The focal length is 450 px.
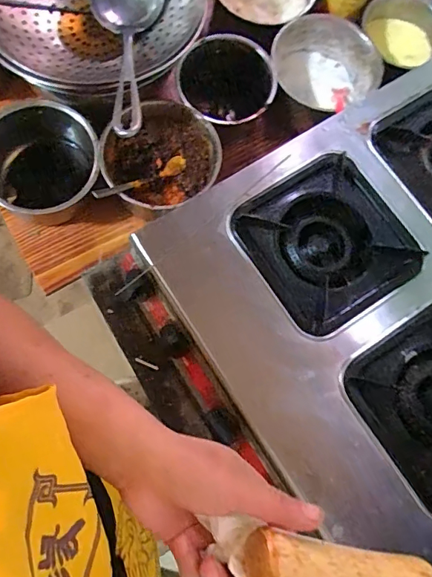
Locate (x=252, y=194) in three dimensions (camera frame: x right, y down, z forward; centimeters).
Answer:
(4.3, -11.5, 54.1)

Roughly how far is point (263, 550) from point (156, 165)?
490 mm

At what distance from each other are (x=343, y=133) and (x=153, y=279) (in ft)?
0.985

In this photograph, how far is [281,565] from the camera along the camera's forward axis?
0.281m

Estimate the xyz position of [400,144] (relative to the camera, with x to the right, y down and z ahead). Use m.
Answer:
(0.232, -0.186, 0.584)

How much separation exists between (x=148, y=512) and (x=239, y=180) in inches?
14.73

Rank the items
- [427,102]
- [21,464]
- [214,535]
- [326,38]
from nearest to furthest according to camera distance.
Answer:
[21,464] < [214,535] < [427,102] < [326,38]

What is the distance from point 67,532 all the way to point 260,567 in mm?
117

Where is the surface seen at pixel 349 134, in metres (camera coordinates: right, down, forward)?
(0.166, -0.197, 0.570)

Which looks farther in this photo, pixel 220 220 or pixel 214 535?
pixel 220 220

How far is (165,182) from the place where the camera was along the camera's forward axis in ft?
2.108

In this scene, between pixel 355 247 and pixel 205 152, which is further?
pixel 205 152

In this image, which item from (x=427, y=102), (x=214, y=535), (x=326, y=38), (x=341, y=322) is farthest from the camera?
(x=326, y=38)

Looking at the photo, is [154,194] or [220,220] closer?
[220,220]

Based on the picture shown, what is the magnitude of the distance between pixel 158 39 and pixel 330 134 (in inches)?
9.91

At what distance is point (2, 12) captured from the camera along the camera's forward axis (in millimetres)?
510

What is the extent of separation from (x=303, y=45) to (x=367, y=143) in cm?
22.5

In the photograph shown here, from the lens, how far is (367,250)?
54.6 centimetres

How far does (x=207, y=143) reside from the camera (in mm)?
602

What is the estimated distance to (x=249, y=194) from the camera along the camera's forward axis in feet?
1.773

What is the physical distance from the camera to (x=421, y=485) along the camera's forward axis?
0.499 m

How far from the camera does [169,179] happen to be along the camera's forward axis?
640mm

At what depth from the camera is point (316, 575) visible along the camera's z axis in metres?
0.287
